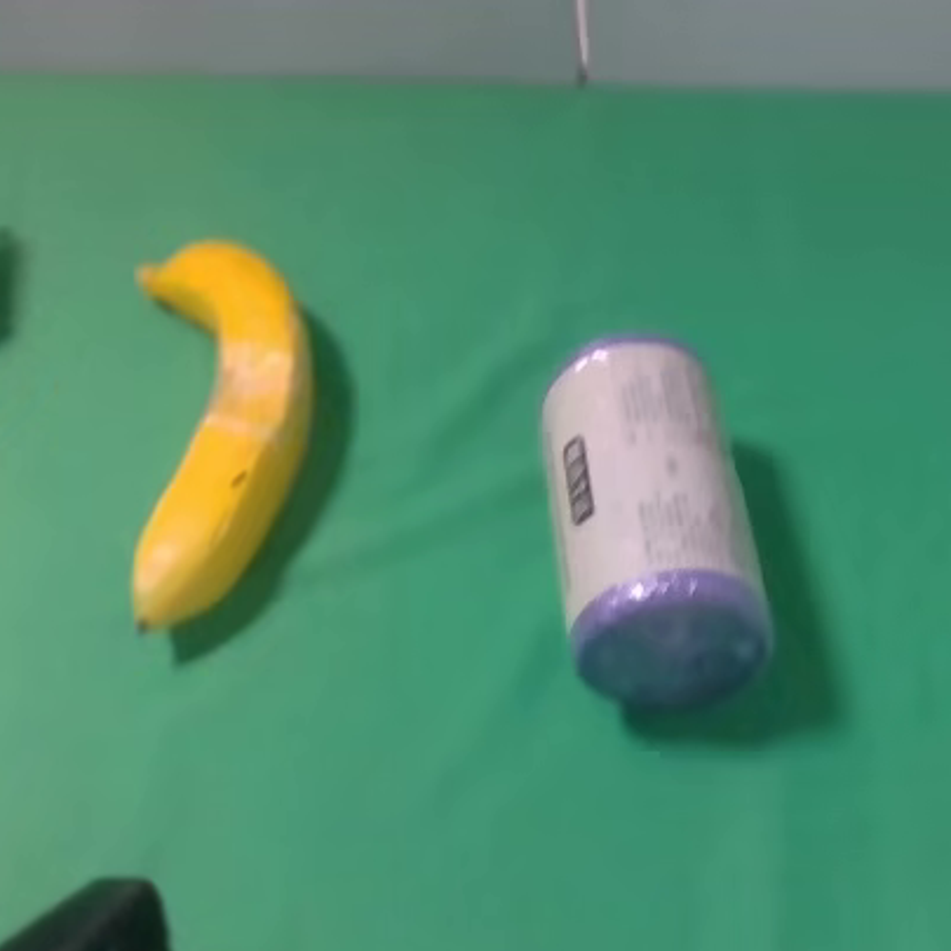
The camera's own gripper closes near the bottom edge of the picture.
required lateral move for the banana = left
measured fingertip distance to the roll = 30 cm
TCP to the banana along tool axis = 37 cm
